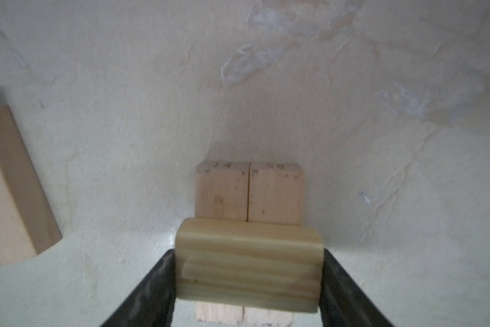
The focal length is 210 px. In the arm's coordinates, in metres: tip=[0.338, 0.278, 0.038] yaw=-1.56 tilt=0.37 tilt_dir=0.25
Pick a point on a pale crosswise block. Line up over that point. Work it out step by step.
Pale crosswise block: pixel (249, 268)
Going straight down, the gripper lands at: (245, 264)
Error right in the picture ≈ 0.002 m
Error up in the picture ≈ 0.004 m
Picture right, in the arm's axes = (cos(yaw), sin(yaw)) = (cos(-1.56), sin(-1.56)) = (0.011, -1.000)
Picture up, in the arm's axes = (-sin(yaw), cos(yaw)) = (1.000, 0.011)
Move = error right · picture right + error up · picture up = 0.002 · (0.011, -1.000) + 0.004 · (1.000, 0.011) = (0.004, -0.002) m
New position = tip + move = (0.338, 0.278) + (0.004, -0.002) = (0.342, 0.276) m
Length of the move = √(0.004² + (-0.002)²) = 0.004 m
Lined up before the move (within 0.02 m)? 0.004 < 0.02, so yes
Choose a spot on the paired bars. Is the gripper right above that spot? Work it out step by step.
Paired bars: pixel (248, 192)
Going straight down, the gripper lands at: (245, 264)
Error right in the picture ≈ 0.000 m
Error up in the picture ≈ 0.029 m
Picture right, in the arm's axes = (cos(yaw), sin(yaw)) = (cos(-1.56), sin(-1.56)) = (0.011, -1.000)
Picture up, in the arm's axes = (-sin(yaw), cos(yaw)) = (1.000, 0.011)
Move = error right · picture right + error up · picture up = 0.000 · (0.011, -1.000) + 0.029 · (1.000, 0.011) = (0.029, 0.000) m
New position = tip + move = (0.338, 0.278) + (0.029, 0.000) = (0.367, 0.278) m
Length of the move = √(0.029² + 0.000²) = 0.029 m
Lined up (within 0.02 m)? 0.029 ≥ 0.02, so no
